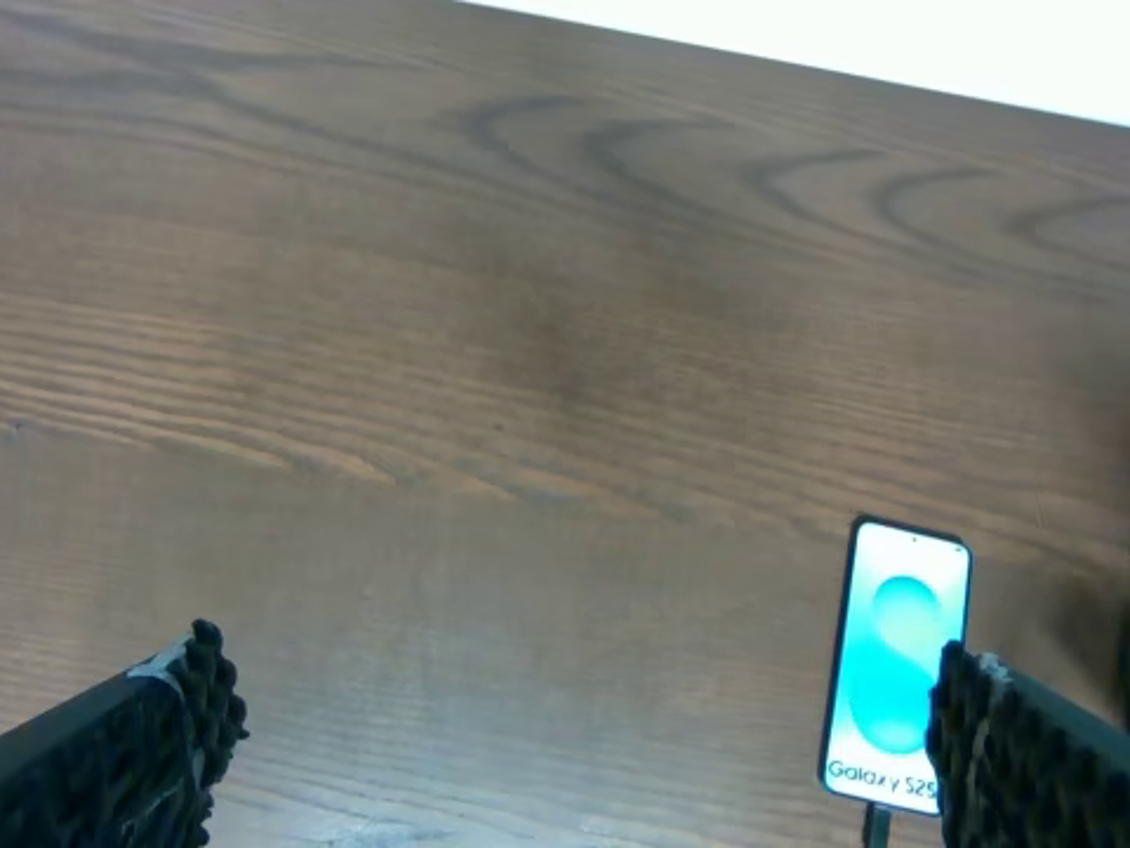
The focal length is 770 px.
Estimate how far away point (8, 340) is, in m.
0.448
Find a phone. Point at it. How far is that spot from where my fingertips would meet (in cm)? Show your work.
Where the fingertips would meet: pixel (581, 695), depth ≈ 9.5 cm
Phone: pixel (905, 599), depth ≈ 45.7 cm
Forward = object depth - fingertip depth = 45.7 - 9.5 = 36.2 cm
Right of the fingertips ≈ 19.0 cm
Down from the fingertips ≈ 7.1 cm
Total distance = sqrt(forward^2 + right^2 + down^2) = sqrt(36.2^2 + 19.0^2 + 7.1^2) = 41.5 cm
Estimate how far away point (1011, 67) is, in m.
0.548
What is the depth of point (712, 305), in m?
0.505
